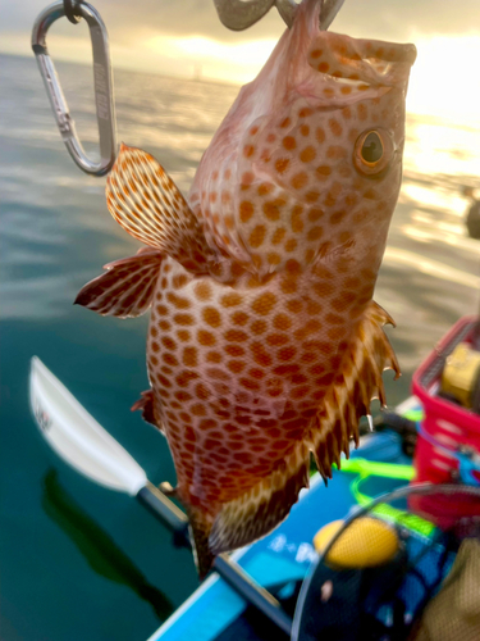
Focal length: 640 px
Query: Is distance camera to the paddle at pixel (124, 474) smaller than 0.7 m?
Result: No.
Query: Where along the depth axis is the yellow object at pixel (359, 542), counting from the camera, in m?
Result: Approx. 1.192 m.
